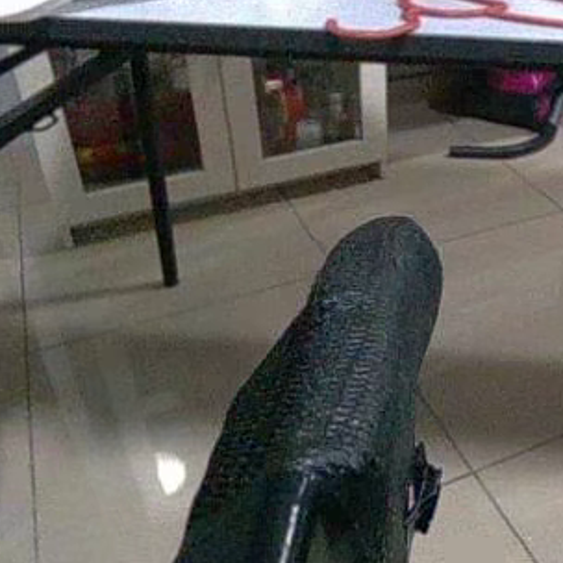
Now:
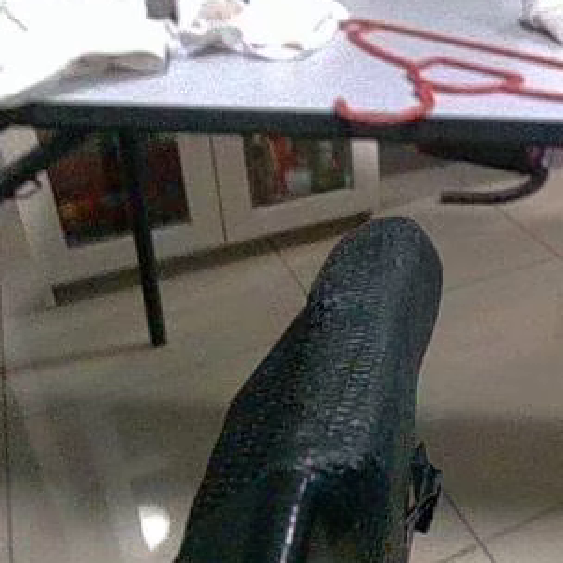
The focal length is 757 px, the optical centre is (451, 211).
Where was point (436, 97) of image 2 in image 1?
[423, 19]
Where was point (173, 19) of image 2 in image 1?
out of view
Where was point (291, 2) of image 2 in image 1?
out of view
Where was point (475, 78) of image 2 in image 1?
[463, 5]
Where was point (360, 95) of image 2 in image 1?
[351, 16]
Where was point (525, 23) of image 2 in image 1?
out of view
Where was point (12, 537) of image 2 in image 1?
[32, 455]
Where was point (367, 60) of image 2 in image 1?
out of view
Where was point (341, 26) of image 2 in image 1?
out of view
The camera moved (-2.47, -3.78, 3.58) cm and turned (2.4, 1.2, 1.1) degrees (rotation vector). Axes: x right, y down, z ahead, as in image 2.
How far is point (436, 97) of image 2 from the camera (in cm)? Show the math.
Match in image 1: (423, 19)
Lens distortion: small
With the camera's turn undone = (423, 19) rotated by (-2.4, -1.2, -1.1) degrees = (404, 53)
Disparity in y = 53 - 97 = -44 px
Pixels from centre = 53 - 211 = -158 px
Depth = (focal length * move down - pixels from centre * move ahead) / disparity = (757 * (-3.78) - (-158) * 3.58) / (-44) = (-2861.46 - (-565.64)) / (-44) = -2295.82 / (-44) = 52.2 cm
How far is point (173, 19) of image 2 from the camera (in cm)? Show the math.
Match in image 1: out of view, so can't triangulate
Estimated depth ≈ 66.9 cm
